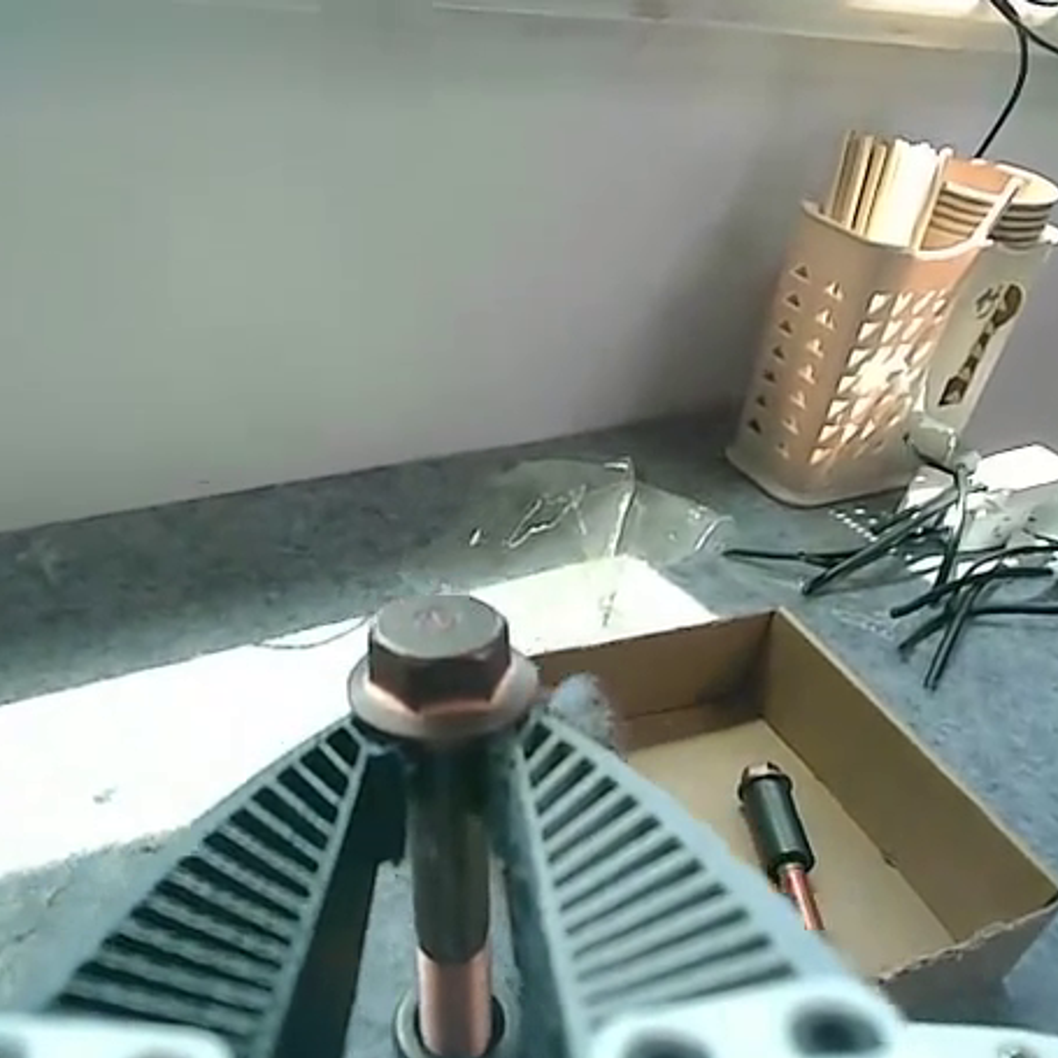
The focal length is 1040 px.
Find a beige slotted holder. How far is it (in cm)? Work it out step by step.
Position in the image: (859, 312)
Edge pixels: (805, 505), (886, 246)
Span in the image = sqrt((886 - 805)**2 + (505 - 246)**2) = 271 px
Actual span ~ 15.3 cm
Distance from the camera = focal length * actual span / span in the image = 1040 * 15.3 / 271 = 58.7 cm
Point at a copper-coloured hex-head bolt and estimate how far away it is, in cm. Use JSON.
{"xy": [440, 675], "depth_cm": 11.1}
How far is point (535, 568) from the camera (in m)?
0.527
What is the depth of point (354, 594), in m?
0.492
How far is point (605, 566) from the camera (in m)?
0.530
